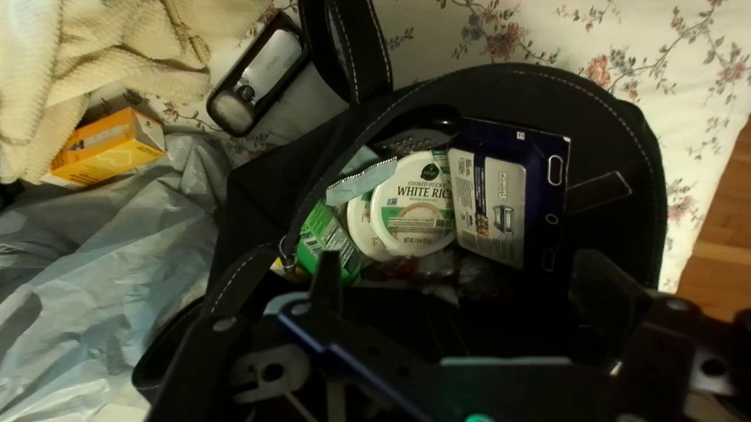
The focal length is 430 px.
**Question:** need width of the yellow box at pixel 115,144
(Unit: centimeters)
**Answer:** 6.0 centimeters

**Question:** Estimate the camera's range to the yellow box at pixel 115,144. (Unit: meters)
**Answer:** 0.459 meters

